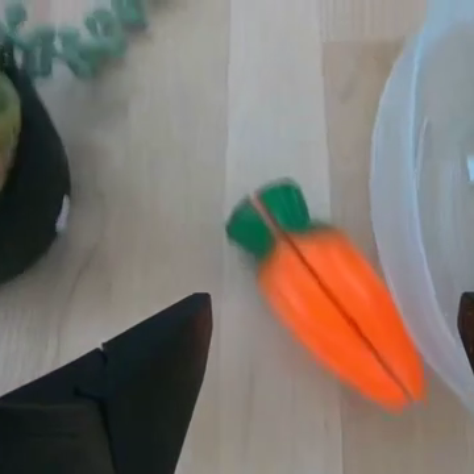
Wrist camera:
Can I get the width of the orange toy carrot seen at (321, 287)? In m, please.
I'd estimate 0.035 m.
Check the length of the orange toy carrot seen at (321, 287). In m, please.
0.090 m.
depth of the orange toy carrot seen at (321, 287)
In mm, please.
I'd estimate 141 mm.
